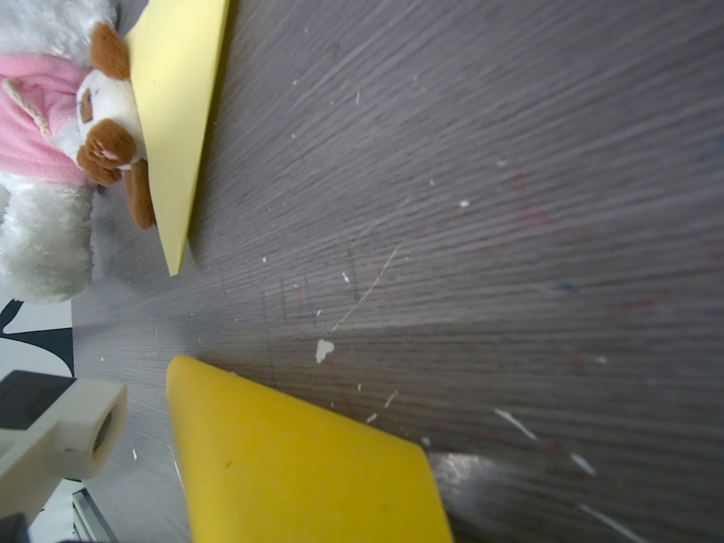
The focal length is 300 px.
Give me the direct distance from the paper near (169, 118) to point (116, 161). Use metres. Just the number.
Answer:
0.058
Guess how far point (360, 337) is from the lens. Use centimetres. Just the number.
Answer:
10.0
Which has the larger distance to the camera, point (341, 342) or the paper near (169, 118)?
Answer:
paper near (169, 118)
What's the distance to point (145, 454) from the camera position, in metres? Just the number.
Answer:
0.258
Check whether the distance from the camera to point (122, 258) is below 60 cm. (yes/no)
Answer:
yes
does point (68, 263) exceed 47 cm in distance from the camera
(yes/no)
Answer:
no
